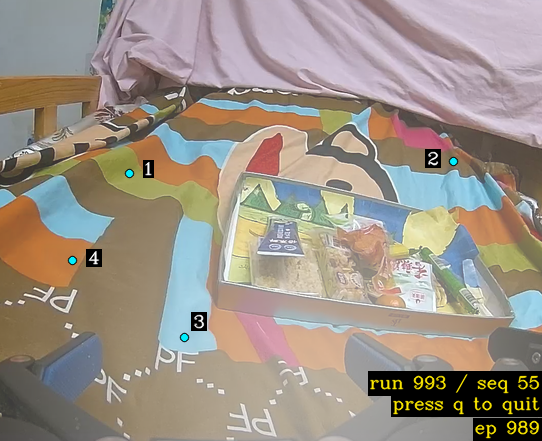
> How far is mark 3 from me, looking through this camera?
0.276 m
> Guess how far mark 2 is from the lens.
0.689 m
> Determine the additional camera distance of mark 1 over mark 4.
0.188 m
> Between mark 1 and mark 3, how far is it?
0.250 m
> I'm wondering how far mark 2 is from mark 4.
0.684 m
